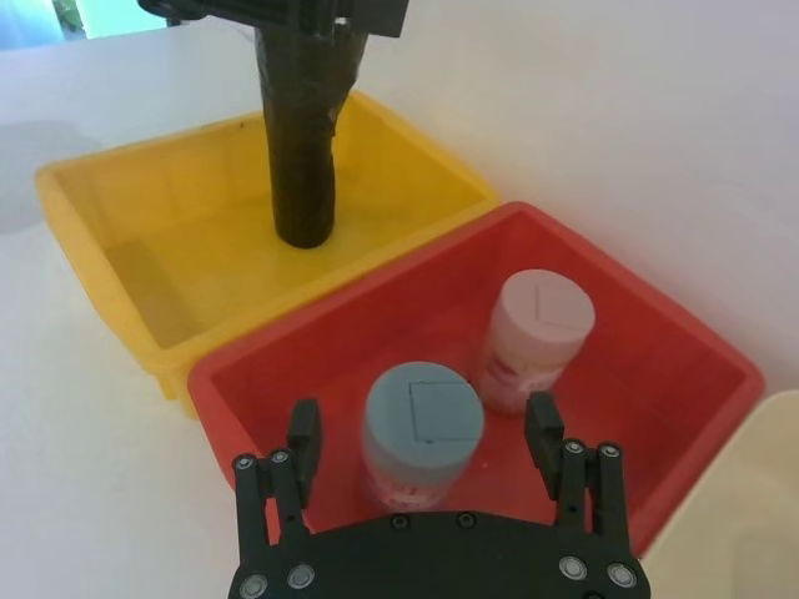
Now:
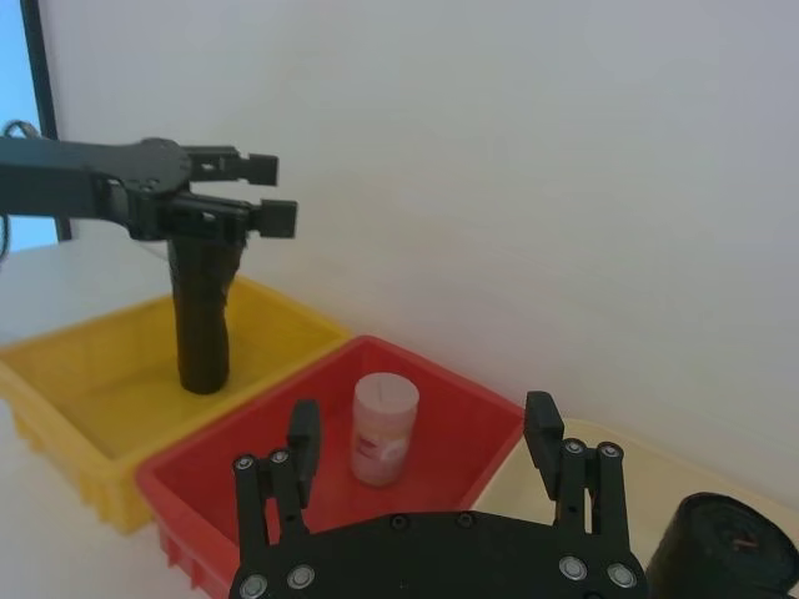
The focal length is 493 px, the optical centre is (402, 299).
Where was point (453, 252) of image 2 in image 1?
[696, 90]
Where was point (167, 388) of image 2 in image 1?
[260, 234]
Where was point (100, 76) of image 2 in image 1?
out of view
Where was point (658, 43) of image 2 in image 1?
out of view
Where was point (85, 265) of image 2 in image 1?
[183, 59]
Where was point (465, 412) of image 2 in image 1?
[648, 341]
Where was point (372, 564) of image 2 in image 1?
on the gripper
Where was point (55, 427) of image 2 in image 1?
[99, 286]
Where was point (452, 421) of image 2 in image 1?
[624, 346]
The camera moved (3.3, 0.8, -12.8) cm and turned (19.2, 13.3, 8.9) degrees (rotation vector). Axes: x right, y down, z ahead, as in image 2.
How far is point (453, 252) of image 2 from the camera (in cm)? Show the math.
In image 1: (696, 90)
Lens distortion: small
Corrected for the turn = (696, 90) rotated by (-19.2, -13.3, -8.9) degrees = (523, 250)
Shift in x = 523 - 453 = 70 px
Pixels from centre = 523 - 402 = 121 px
Depth = (focal length * move right - pixels from centre * move ahead) / shift = (493 * 3.3 - 121 * (-12.8)) / 70 = (1626.9 - (-1548.8)) / 70 = 3175.7 / 70 = 45.4 cm
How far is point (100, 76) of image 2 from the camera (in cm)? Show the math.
In image 1: out of view, so can't triangulate
Estimated depth ≈ 64.9 cm
